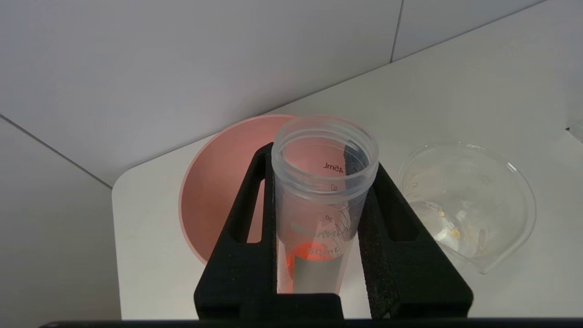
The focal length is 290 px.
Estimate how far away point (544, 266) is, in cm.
25.2
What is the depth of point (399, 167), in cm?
31.7
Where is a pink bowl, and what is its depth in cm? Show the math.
Location: (215, 173)
Edges: (184, 236), (256, 117)
Apparent size = sqrt((256 - 184)**2 + (236 - 117)**2) = 139 px
Real size ~ 12.5 cm
Distance = focal length * real size / apparent size = 290 * 12.5 / 139 = 26.1 cm
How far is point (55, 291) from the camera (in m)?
0.54
